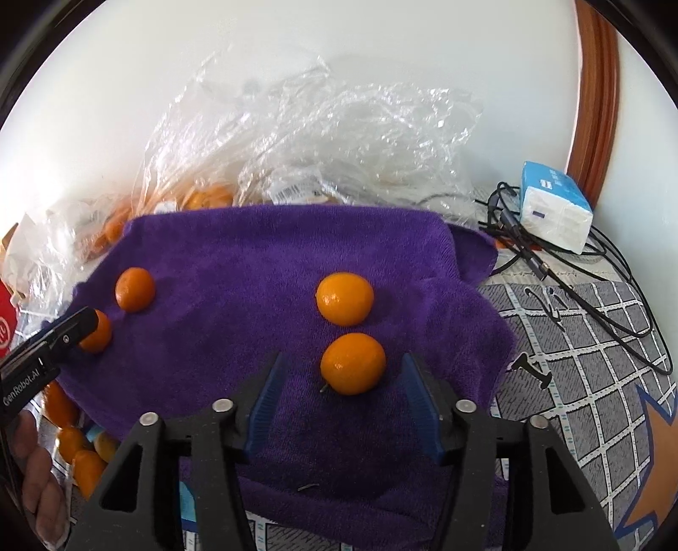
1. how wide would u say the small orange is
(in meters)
The small orange: about 0.03 m.
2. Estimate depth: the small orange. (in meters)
Depth: 0.12 m.
